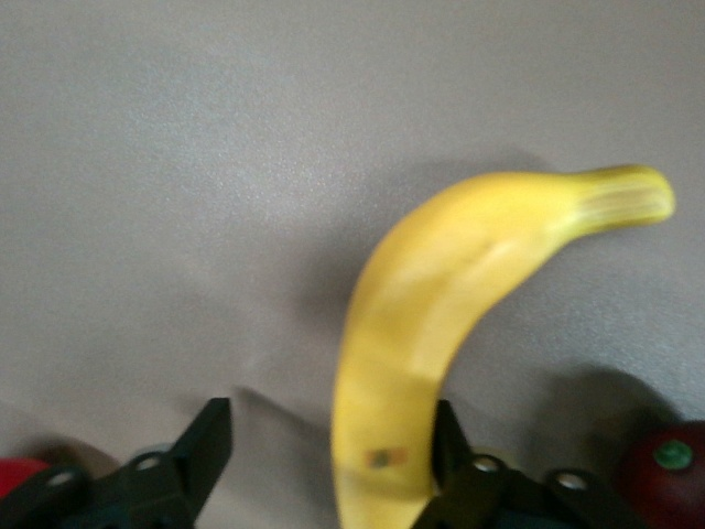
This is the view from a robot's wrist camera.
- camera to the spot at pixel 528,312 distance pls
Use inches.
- 6.2 in
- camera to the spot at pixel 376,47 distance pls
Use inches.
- 6.0 in
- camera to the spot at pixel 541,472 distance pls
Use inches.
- 6.3 in
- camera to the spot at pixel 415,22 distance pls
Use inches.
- 5.9 in
